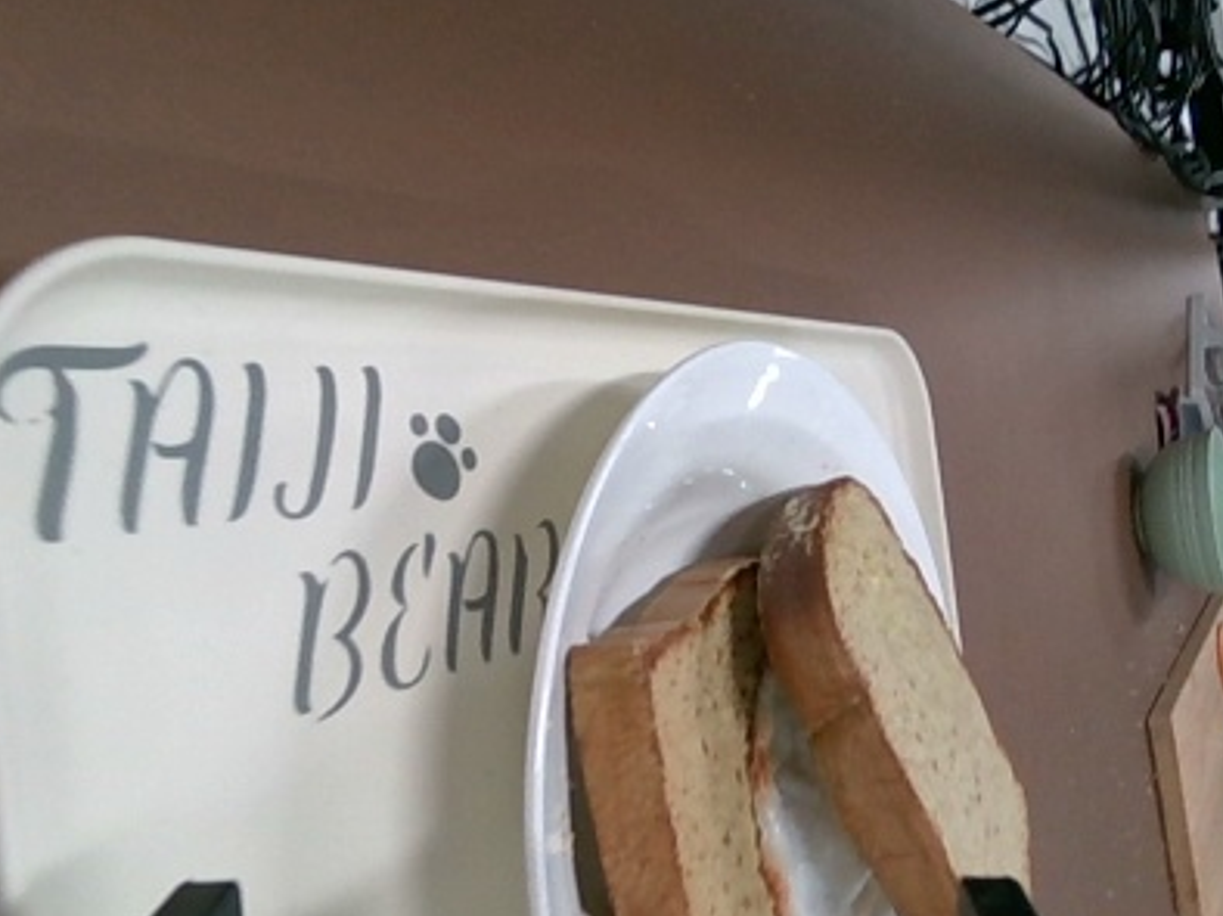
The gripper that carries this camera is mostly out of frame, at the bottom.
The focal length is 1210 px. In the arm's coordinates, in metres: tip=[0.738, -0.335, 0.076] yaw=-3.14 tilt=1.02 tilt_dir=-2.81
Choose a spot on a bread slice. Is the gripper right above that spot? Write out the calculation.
Bread slice: pixel (914, 768)
Where the gripper would land: (236, 863)
Error right in the picture: about 0.147 m
Error up in the picture: about 0.008 m
Picture right, in the arm's axes = (cos(yaw), sin(yaw)) = (cos(-3.14), sin(-3.14)) = (-1.000, -0.002)
Picture up, in the arm's axes = (-sin(yaw), cos(yaw)) = (0.002, -1.000)
Move = error right * picture right + error up * picture up = 0.147 * (-1.000, -0.002) + 0.008 * (0.002, -1.000) = (-0.147, -0.008) m
Target = tip + move = (0.738, -0.335) + (-0.147, -0.008) = (0.591, -0.343) m
Distance to move = sqrt((-0.147)^2 + (-0.008)^2) = 0.147 m
Lined up (within 0.02 m)? 0.147 >= 0.02, so no
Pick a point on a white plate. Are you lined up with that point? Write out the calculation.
White plate: pixel (749, 420)
Where the gripper would land: (236, 863)
Error right in the picture: about 0.147 m
Error up in the picture: about 0.102 m
Picture right, in the arm's axes = (cos(yaw), sin(yaw)) = (cos(-3.14), sin(-3.14)) = (-1.000, -0.002)
Picture up, in the arm's axes = (-sin(yaw), cos(yaw)) = (0.002, -1.000)
Move = error right * picture right + error up * picture up = 0.147 * (-1.000, -0.002) + 0.102 * (0.002, -1.000) = (-0.147, -0.102) m
Target = tip + move = (0.738, -0.335) + (-0.147, -0.102) = (0.591, -0.437) m
Distance to move = sqrt((-0.147)^2 + (-0.102)^2) = 0.179 m
Lined up (within 0.02 m)? 0.179 >= 0.02, so no
